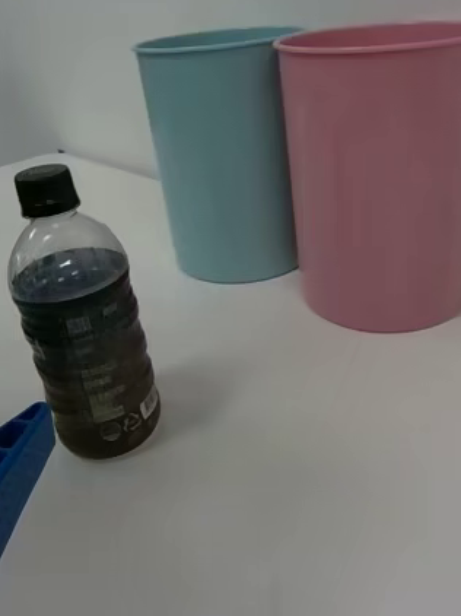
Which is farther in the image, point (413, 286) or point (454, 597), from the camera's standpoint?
point (413, 286)

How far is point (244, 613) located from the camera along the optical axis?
0.29 m

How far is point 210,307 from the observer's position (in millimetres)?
542

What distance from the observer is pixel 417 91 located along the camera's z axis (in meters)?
0.37

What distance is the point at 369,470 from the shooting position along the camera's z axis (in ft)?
1.15

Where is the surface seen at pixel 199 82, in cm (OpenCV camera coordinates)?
(-2.7, -19.0, 46.8)

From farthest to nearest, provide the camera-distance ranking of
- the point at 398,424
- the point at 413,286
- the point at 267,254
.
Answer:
the point at 267,254 → the point at 413,286 → the point at 398,424

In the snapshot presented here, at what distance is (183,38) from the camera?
0.57m

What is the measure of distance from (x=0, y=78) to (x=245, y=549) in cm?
115.6

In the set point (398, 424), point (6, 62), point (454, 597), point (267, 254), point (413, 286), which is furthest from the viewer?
point (6, 62)

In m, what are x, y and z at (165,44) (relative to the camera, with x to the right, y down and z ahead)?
(-0.066, -0.268, 0.563)

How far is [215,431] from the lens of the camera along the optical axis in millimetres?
399

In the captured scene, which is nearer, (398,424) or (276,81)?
(398,424)

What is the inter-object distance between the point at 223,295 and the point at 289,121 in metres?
0.18

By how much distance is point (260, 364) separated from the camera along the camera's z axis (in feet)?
1.50

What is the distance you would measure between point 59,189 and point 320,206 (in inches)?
8.46

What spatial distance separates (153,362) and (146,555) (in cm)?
17.6

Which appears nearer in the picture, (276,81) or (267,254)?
(276,81)

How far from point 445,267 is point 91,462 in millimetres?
300

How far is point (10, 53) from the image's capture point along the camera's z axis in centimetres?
108.8

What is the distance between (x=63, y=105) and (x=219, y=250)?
2.071ft

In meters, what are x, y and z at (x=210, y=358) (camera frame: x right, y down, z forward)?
(-0.015, 0.039, 0.472)

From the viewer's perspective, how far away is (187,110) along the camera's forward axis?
0.49 m
